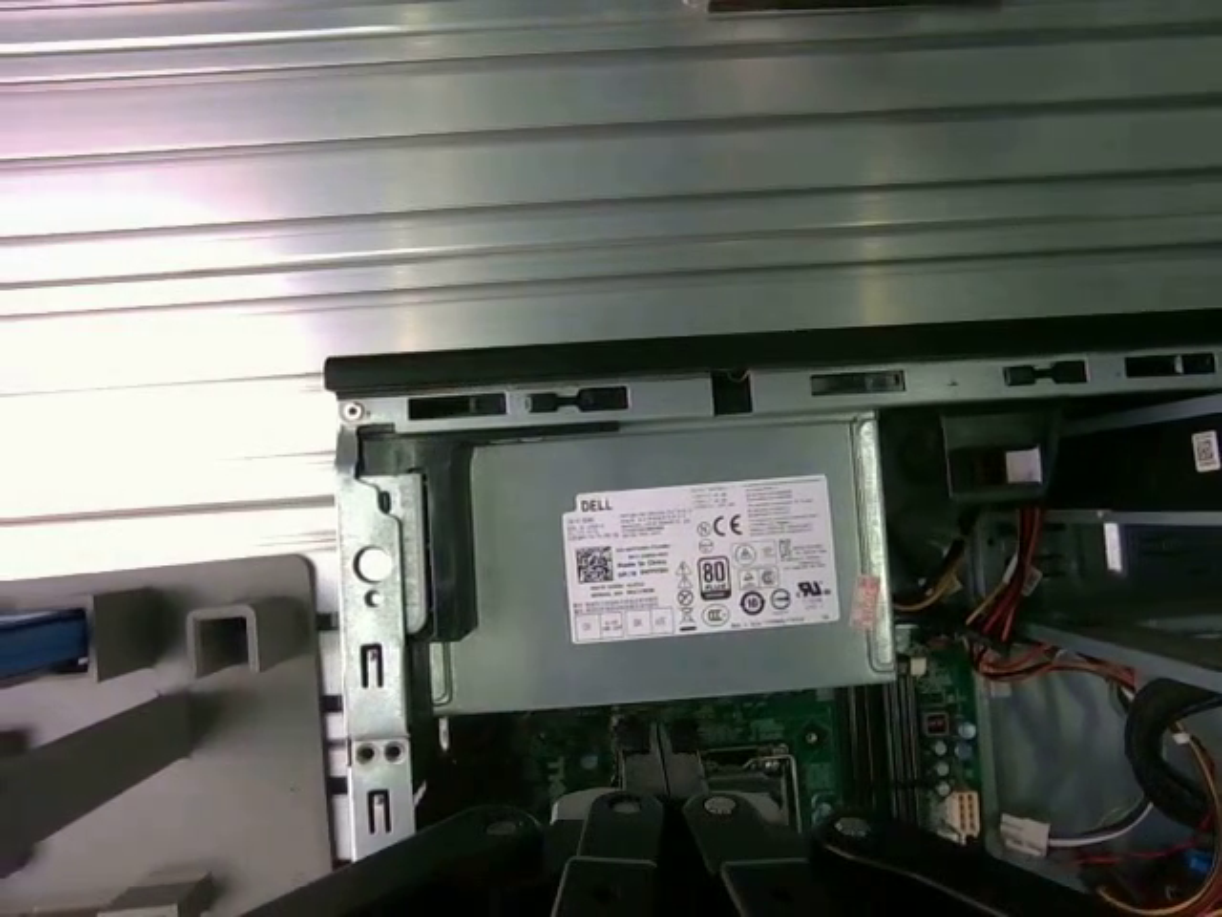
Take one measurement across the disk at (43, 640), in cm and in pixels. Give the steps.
Physical span ≈ 2.6 cm
Edges: (40, 612), (47, 675)
Span in the image = √((47 − 40)² + (675 − 612)²) = 63 px
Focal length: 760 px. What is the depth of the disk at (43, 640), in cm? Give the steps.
Depth = focal length × physical span ÷ span in the image = 760 × 2.6 ÷ 63 = 31.4 cm
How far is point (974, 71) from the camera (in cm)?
38.8
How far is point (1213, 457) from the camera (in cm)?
23.2
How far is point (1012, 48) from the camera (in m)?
0.39
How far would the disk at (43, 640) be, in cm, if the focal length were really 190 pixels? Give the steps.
Depth = focal length × physical span ÷ span in the image = 190 × 2.6 ÷ 63 = 7.8 cm
